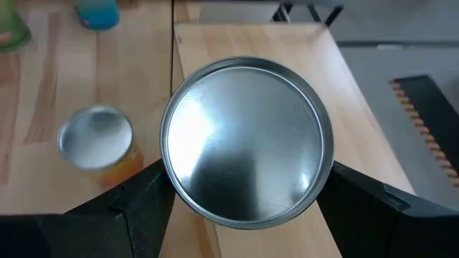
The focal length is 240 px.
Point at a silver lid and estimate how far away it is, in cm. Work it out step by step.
Location: (247, 135)
Edge pixels: (247, 56), (247, 228)
Size in pixels = 228 - 56 = 172 px
Actual size ≈ 6.5 cm
Depth = focal length * actual size / size in pixels = 240 * 6.5 / 172 = 9.1 cm
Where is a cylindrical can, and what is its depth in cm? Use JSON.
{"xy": [96, 143], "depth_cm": 22.7}
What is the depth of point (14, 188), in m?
0.274
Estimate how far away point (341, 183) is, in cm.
8.4
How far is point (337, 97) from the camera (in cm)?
25.6
